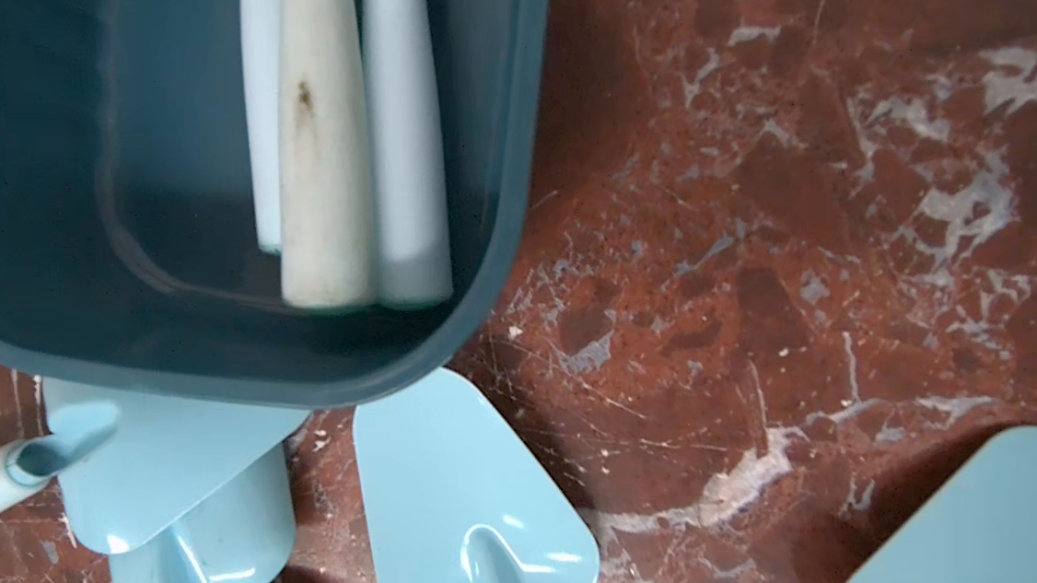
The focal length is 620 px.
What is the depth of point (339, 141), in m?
0.17
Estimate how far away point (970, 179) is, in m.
0.18
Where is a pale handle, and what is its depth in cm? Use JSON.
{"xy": [324, 137], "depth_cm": 16.3}
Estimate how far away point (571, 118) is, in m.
0.20
